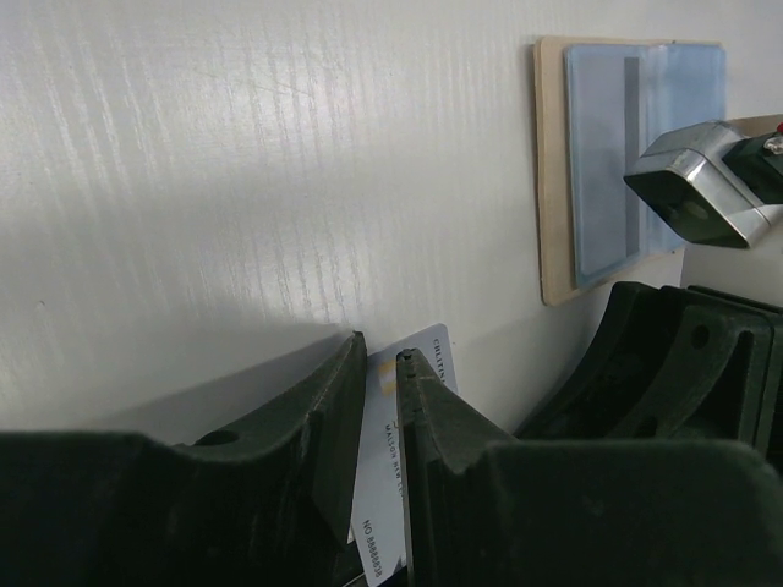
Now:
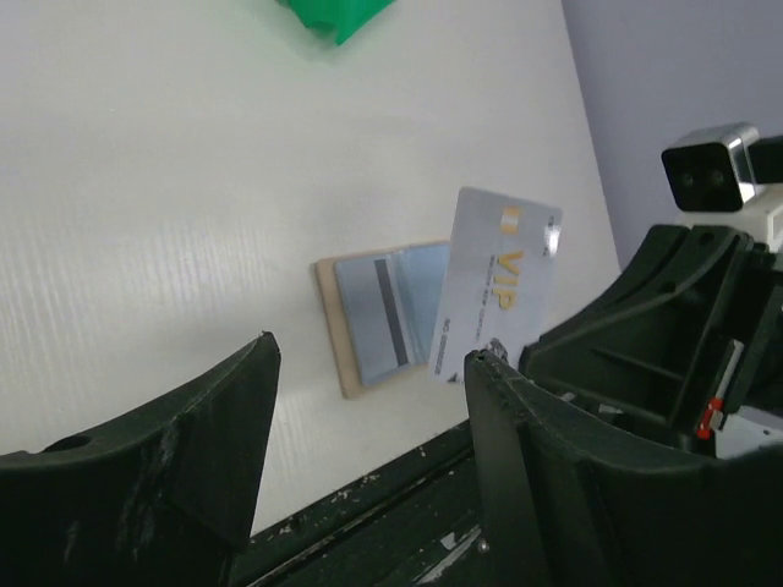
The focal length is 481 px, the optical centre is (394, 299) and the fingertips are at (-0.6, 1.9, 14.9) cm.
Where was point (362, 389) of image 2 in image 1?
[572, 290]
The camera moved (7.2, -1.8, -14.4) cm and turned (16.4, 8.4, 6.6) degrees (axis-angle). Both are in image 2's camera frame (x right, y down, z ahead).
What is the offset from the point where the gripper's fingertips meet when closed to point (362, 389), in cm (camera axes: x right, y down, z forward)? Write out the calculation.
Same point in image 1: (572, 290)
Lens distortion: small
Corrected for the turn = (572, 290) rotated by (-16.4, -8.4, -6.6) degrees = (505, 412)
Disparity in x = 505 − 362 = 143 px
Pixels from centre = 505 − 394 = 111 px
Depth = (focal length × move right − pixels from centre × move ahead) ÷ disparity = (481 × 7.2 − 111 × (-14.4)) ÷ 143 = (3463.2 − (-1598.4)) ÷ 143 = 5061.6 ÷ 143 = 35.4 cm
Right of the camera = (x − centre x) × depth ÷ focal length = (362 − 394) × 35.4 ÷ 481 = -2.4 cm
Down from the camera = (y − centre y) × depth ÷ focal length = (389 − 299) × 35.4 ÷ 481 = 6.6 cm
From the fingertips = (right, down, depth) − fingertips = (-2.4, 6.6, 35.4) − (-0.6, 1.9, 14.9) = (-1.8, 4.7, 20.5) cm
Would closing now pinch that exact spot? no
